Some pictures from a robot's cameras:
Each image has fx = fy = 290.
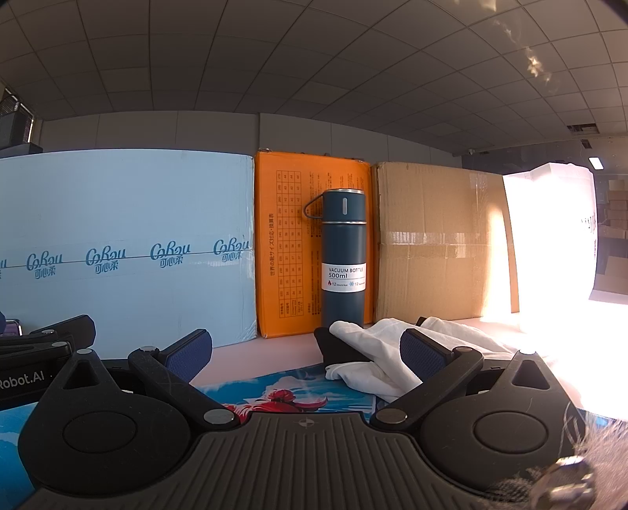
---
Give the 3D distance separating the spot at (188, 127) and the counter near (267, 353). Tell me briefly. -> Straight line: 4005 millimetres.
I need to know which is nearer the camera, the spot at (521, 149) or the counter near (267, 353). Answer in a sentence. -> The counter near (267, 353) is closer.
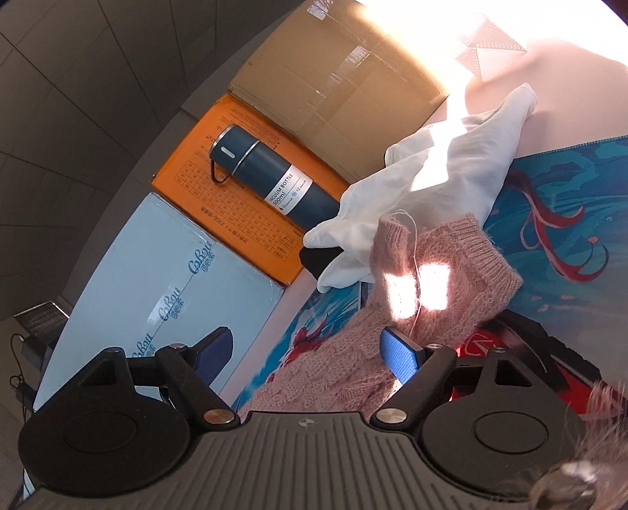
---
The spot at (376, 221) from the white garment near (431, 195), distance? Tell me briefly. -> Looks like 81 millimetres.
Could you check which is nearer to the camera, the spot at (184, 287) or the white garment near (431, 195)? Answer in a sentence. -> The white garment near (431, 195) is nearer the lens.
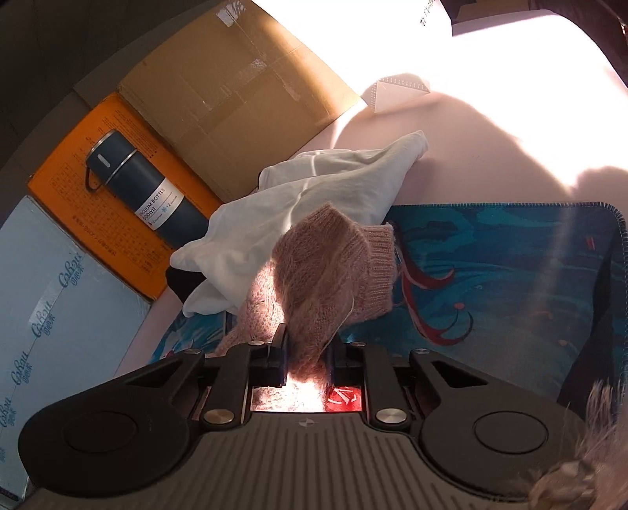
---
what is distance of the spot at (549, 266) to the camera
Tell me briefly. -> Estimated at 109 millimetres.
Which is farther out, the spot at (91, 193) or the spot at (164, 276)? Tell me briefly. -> Looks like the spot at (164, 276).
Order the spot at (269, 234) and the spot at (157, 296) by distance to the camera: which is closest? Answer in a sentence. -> Pretty sure it's the spot at (269, 234).
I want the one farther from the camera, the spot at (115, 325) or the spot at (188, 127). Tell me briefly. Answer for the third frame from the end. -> The spot at (188, 127), by depth.
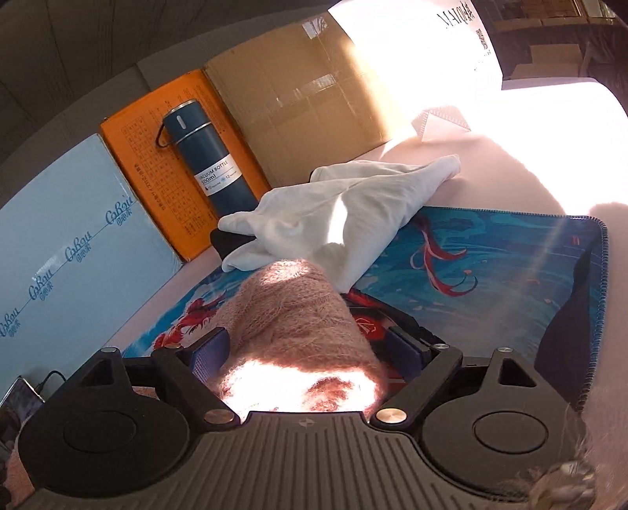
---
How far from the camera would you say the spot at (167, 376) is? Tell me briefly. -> Roughly 74 millimetres from the viewpoint.
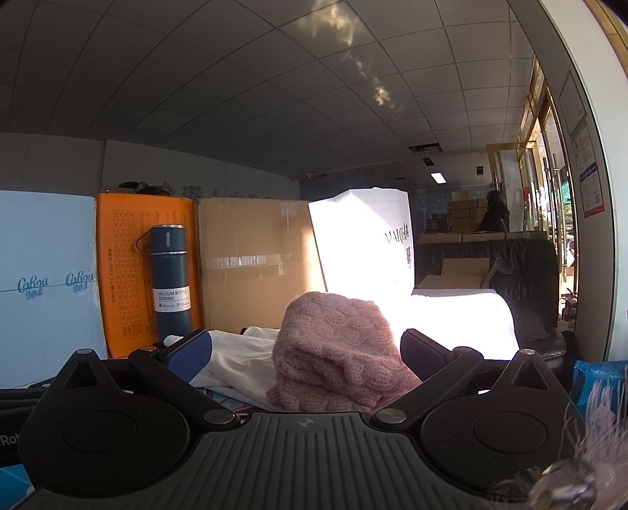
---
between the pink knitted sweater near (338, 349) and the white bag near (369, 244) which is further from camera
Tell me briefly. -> The white bag, I'd say.
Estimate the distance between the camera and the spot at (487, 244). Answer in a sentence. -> It's 1546 millimetres away.
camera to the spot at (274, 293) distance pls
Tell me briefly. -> Approximately 613 millimetres.
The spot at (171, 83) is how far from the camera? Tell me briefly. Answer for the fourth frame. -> Maybe 384 millimetres.
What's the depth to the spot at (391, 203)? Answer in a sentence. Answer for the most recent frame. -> I'd estimate 623 millimetres.
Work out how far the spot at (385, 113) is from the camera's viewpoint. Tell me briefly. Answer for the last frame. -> About 3316 millimetres from the camera.
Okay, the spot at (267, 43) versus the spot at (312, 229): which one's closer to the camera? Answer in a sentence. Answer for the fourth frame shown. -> The closer one is the spot at (312, 229).
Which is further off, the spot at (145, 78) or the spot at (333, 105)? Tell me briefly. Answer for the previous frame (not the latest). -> The spot at (145, 78).
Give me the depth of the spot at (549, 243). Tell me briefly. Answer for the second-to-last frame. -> 142 millimetres or so.
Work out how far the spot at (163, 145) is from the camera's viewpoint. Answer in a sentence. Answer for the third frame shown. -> The depth is 380 millimetres.
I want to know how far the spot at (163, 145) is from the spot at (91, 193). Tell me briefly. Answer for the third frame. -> Estimated: 129 millimetres.
